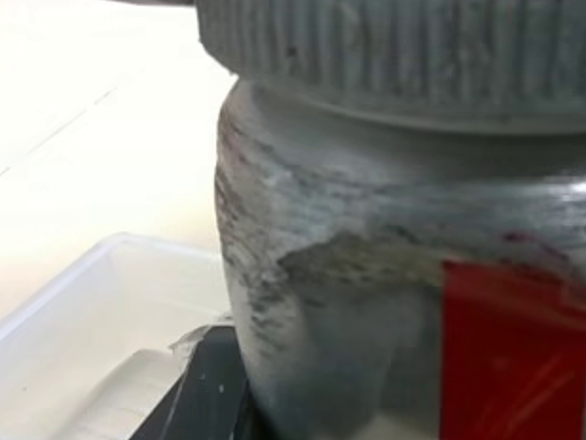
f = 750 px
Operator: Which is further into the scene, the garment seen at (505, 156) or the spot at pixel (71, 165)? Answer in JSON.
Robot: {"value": null}
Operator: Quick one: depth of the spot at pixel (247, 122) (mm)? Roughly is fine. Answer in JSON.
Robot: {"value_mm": 61}
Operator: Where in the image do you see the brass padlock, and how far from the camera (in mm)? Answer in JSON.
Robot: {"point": null, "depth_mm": null}
